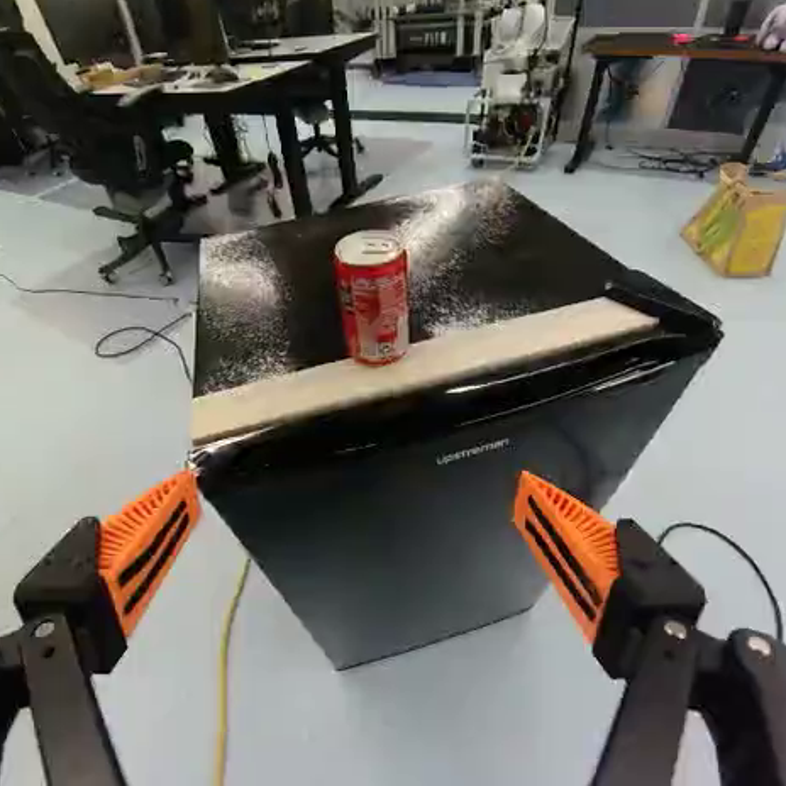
Report the longest visible dimension of the red drink can. Round it. Spell it out.
Answer: eleven centimetres
What depth does the camera see the small black fridge at? Round it. Spell it out.
Answer: forty-six centimetres
Looking at the picture, what's the actual width of the red drink can? Round it. Spell it out.
Answer: six centimetres
